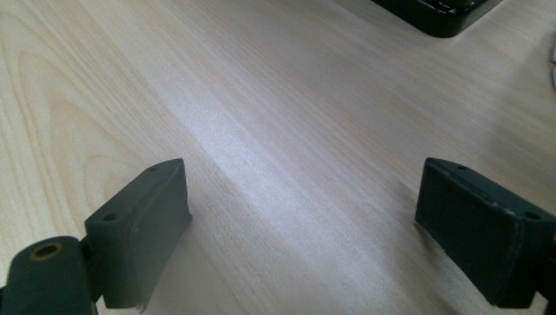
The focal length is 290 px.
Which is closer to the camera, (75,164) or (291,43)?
(75,164)

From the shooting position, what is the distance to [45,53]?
14.3 centimetres

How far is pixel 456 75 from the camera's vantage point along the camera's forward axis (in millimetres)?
132

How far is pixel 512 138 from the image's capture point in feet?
0.378

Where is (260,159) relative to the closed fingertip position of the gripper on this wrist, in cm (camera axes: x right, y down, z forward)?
(-1.6, -0.6, 0.0)

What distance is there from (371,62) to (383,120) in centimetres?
3.4

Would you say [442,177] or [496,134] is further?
[496,134]

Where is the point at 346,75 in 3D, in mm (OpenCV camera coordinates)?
(32, -38, 133)

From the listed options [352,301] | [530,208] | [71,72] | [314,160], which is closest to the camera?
[530,208]

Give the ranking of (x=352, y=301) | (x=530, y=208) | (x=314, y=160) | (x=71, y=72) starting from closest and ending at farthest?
(x=530, y=208) < (x=352, y=301) < (x=314, y=160) < (x=71, y=72)

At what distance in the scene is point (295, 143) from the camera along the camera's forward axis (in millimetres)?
116

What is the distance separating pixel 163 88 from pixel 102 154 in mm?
39

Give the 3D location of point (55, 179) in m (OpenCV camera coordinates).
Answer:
(-0.086, 0.009, 0.109)

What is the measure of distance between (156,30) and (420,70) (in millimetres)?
135

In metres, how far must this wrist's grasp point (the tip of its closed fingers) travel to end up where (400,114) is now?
0.051

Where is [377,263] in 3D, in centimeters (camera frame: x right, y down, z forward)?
(3.3, 3.5, 9.3)

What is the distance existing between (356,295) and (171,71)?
0.122m

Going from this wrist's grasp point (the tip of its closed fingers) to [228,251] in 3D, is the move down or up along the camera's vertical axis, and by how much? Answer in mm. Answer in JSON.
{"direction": "down", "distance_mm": 25}

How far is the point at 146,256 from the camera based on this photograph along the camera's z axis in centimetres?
6.2

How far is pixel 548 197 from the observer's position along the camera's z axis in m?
0.103

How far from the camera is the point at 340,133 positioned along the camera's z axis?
118 mm

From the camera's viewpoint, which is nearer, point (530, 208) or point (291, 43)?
point (530, 208)

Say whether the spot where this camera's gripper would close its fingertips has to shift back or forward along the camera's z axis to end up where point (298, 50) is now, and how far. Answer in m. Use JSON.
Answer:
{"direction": "forward", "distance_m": 0.029}

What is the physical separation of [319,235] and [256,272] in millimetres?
24

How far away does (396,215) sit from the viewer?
0.330ft

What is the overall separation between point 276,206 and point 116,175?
0.063 metres

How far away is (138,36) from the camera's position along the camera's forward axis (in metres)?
0.148
